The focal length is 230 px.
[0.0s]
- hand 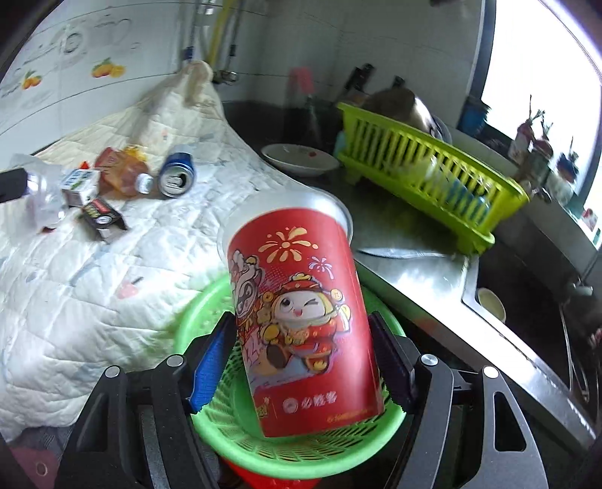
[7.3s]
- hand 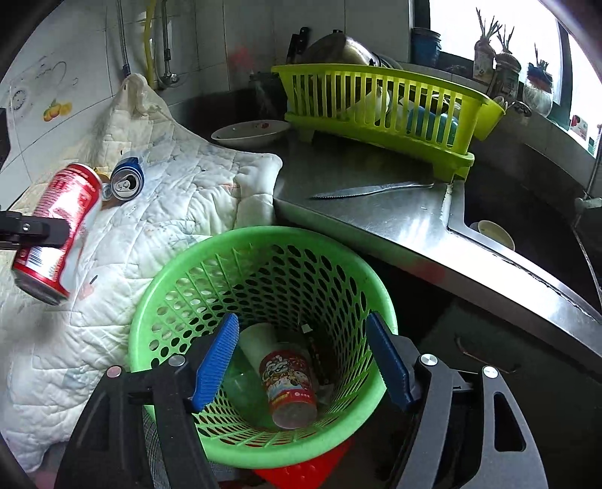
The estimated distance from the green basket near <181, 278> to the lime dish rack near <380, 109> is 41.4cm.
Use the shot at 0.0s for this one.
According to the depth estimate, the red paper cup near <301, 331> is 8.1cm from the camera.
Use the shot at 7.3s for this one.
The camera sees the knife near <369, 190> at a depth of 30.6cm.
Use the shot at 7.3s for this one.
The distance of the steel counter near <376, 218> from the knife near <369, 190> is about 6.5cm.
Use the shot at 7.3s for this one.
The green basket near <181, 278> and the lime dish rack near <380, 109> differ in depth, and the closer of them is the green basket.
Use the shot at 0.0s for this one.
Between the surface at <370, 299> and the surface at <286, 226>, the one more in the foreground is the surface at <286, 226>.
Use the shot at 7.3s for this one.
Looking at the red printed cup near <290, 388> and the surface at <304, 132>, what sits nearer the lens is the red printed cup near <290, 388>.
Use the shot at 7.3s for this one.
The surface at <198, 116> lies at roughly 66.2cm from the camera.
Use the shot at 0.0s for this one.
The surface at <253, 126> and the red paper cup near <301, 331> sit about 81.2cm from each other.
